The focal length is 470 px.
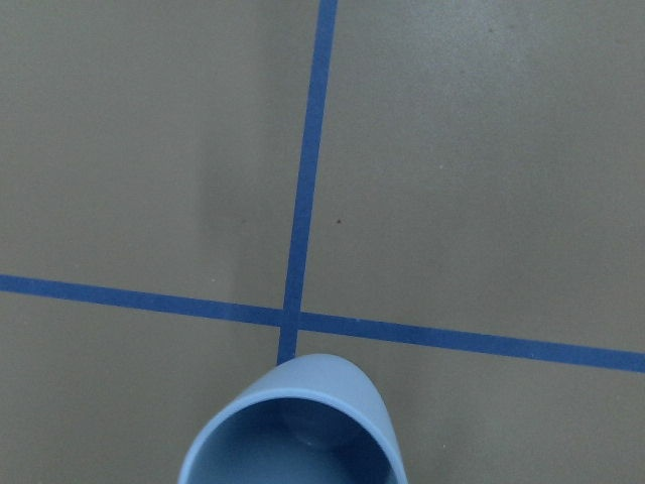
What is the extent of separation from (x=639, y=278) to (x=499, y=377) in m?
0.089

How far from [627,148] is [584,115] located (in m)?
0.028

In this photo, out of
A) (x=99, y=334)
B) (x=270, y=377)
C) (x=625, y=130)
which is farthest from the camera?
(x=99, y=334)

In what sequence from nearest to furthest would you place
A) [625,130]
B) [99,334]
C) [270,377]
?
[270,377] → [625,130] → [99,334]

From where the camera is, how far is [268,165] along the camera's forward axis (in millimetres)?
265

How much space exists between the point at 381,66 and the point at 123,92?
5.99 inches

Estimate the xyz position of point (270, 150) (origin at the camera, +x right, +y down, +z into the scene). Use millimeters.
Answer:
(-30, -51, 265)

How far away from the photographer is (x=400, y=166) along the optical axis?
25.7 centimetres

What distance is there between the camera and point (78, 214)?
0.278 metres

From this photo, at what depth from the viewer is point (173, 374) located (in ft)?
0.887

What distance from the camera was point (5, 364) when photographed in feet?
0.926

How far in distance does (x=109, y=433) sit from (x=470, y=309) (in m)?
0.221

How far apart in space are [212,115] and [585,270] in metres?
0.222

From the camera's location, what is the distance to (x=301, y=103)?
264 millimetres

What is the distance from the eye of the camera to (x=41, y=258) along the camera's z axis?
280 millimetres

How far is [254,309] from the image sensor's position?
26.6 centimetres

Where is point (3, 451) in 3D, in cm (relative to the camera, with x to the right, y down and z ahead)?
(-19.5, 12.9, 28.2)

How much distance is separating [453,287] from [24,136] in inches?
10.61

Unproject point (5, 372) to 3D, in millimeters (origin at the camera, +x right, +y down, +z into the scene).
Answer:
(-193, 81, 282)

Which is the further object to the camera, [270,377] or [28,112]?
[28,112]

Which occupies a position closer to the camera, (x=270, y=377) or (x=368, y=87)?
(x=270, y=377)

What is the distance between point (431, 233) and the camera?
255mm

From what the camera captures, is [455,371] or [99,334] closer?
[455,371]
